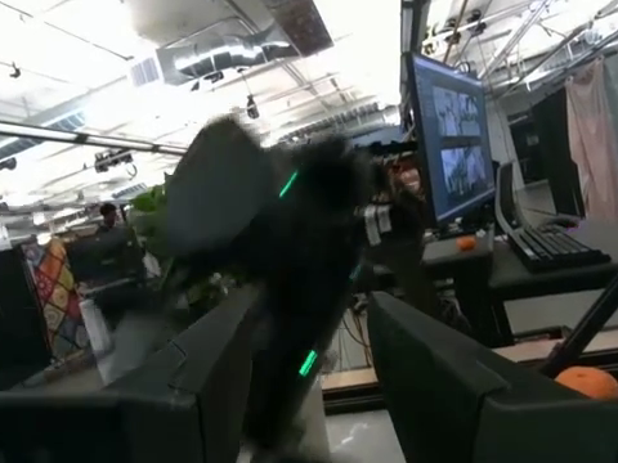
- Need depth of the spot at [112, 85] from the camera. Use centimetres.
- About 385.5 centimetres.
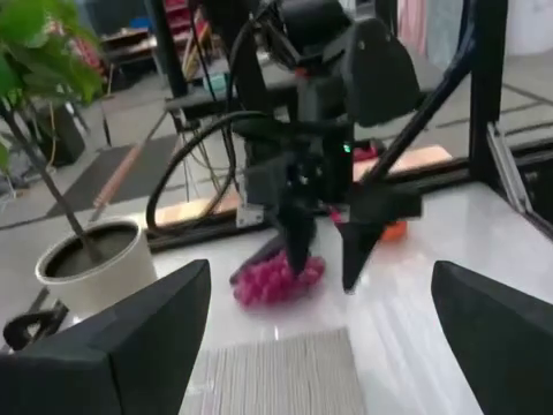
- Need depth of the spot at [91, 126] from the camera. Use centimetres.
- About 474.6 centimetres.
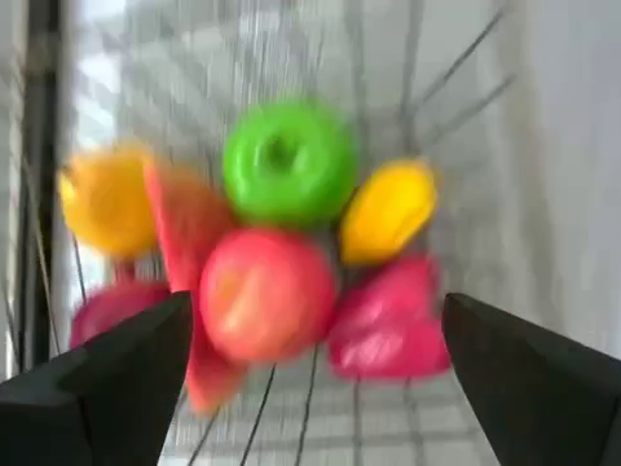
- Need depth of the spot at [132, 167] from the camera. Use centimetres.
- About 23.9 centimetres.
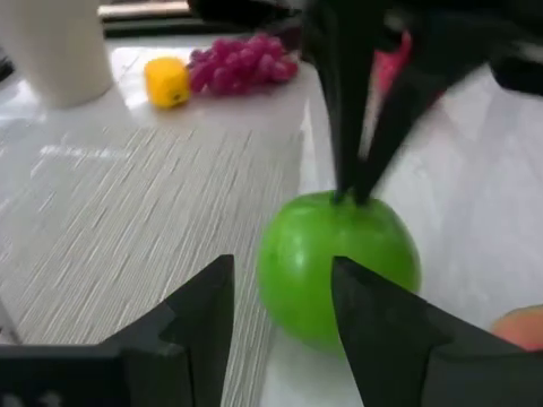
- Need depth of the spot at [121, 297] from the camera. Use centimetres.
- About 22.8 centimetres.
